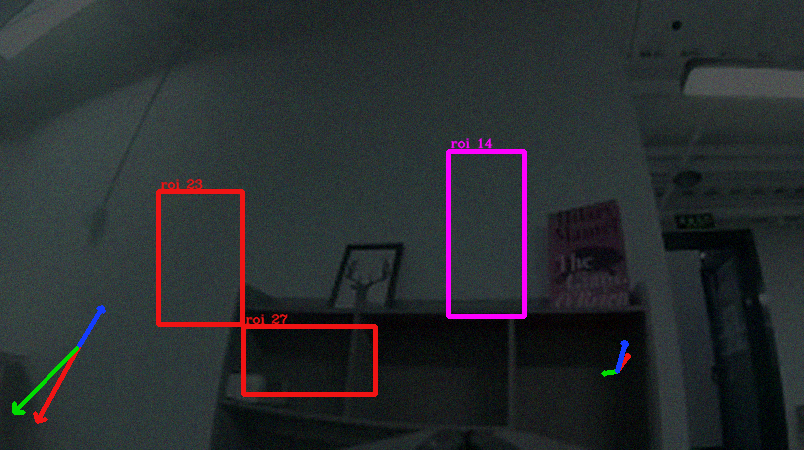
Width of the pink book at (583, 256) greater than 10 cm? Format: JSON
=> {"answer": true}
